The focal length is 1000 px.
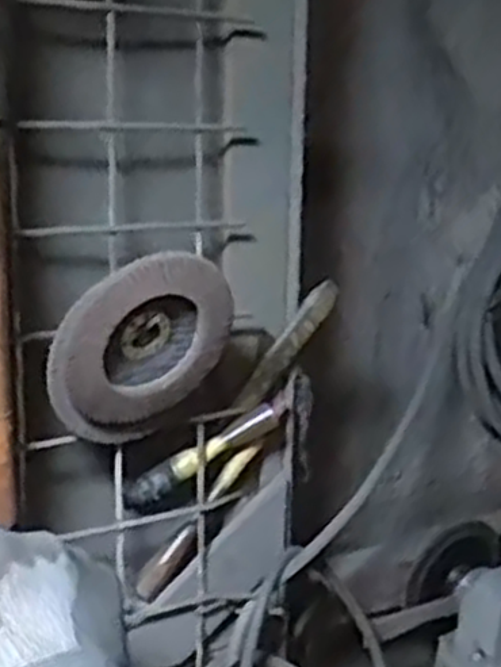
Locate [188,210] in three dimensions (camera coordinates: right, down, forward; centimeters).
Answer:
(-3.4, -6.7, 54.6)

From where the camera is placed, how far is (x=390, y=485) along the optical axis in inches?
32.16

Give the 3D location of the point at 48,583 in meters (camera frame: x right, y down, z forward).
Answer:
(-0.083, 0.103, 0.406)

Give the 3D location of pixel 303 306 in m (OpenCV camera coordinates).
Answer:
(0.031, -0.016, 0.599)

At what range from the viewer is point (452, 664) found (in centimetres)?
73.4

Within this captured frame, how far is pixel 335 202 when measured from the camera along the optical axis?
0.712 meters

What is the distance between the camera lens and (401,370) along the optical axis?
797mm

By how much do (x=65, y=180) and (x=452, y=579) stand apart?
43.5cm

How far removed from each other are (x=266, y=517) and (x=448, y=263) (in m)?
0.292

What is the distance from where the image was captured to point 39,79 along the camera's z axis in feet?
1.633

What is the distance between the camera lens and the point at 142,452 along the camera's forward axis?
21.62 inches

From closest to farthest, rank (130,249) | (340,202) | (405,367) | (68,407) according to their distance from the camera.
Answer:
(68,407)
(130,249)
(340,202)
(405,367)

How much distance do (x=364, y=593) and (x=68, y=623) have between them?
381mm

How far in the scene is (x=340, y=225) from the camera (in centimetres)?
71.9

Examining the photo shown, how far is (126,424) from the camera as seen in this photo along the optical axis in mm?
515

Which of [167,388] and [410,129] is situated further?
[410,129]

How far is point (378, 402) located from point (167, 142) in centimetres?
32.1

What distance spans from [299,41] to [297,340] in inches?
6.68

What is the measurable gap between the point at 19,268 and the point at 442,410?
16.95 inches

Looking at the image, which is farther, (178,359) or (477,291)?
(477,291)

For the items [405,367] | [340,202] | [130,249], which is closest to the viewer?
[130,249]

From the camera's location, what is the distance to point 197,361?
51.7cm

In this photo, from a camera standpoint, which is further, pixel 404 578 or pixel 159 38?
pixel 404 578
